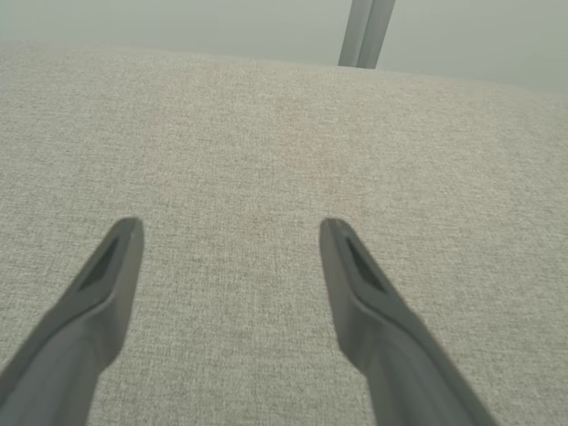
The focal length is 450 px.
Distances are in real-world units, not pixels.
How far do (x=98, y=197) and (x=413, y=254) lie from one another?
0.169m

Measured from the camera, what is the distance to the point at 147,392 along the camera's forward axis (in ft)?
0.543

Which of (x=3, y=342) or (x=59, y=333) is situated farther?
(x=3, y=342)

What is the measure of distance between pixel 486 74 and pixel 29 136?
2.560 ft

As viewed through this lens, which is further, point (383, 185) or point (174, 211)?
point (383, 185)

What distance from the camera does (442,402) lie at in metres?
0.066

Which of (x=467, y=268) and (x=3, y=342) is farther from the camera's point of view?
(x=467, y=268)

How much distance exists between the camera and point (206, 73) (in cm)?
38.3

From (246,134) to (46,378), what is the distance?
25.2cm

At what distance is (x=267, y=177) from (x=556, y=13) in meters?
0.733

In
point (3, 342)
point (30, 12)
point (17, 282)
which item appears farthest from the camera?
point (30, 12)

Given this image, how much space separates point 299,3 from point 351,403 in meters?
0.676

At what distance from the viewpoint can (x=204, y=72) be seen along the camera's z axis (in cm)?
38.2

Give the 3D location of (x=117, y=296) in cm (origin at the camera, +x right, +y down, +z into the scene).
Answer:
(-3.1, 1.6, 8.1)

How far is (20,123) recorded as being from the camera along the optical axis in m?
0.278

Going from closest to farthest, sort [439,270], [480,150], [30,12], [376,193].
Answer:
[439,270] → [376,193] → [480,150] → [30,12]

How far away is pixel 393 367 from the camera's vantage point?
2.90 inches

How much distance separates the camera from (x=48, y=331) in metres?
0.069

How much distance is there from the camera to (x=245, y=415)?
167 millimetres

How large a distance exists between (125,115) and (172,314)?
17.1 cm

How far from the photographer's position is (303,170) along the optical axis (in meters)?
0.279

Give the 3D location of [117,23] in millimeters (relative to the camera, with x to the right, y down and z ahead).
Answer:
(-272, -316, 700)

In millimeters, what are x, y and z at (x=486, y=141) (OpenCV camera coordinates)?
(144, -52, 341)
